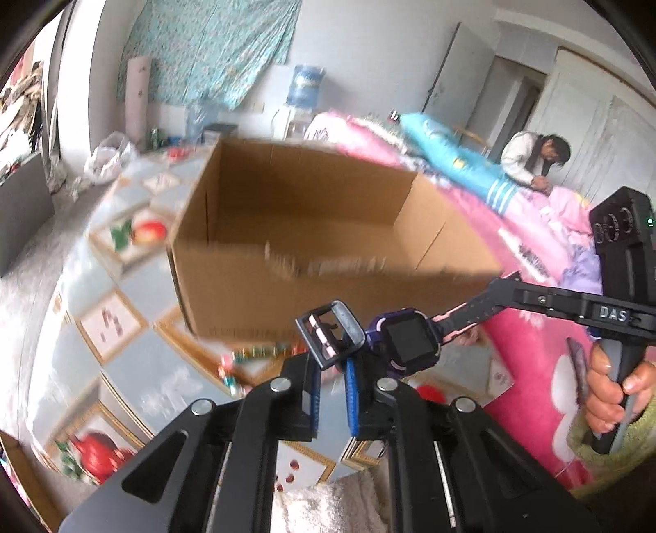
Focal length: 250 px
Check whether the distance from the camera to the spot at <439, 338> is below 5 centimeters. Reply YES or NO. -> NO
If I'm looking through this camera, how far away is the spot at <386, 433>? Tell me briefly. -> Estimated at 6.3 centimeters.
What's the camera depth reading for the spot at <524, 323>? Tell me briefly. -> About 32.6 centimeters.
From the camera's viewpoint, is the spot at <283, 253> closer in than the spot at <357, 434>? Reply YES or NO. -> NO
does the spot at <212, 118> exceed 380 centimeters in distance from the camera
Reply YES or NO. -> NO
